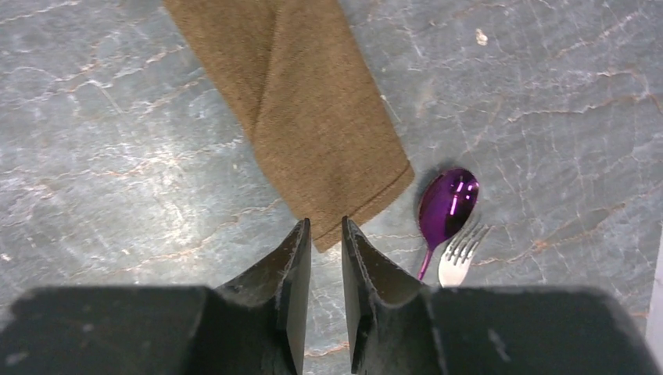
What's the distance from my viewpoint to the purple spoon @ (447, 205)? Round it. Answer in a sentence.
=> It's 22 cm away.
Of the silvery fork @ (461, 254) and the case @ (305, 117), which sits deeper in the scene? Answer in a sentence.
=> I think the silvery fork.
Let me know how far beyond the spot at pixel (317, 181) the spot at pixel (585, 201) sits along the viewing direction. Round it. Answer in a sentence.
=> It's 5 cm farther away.
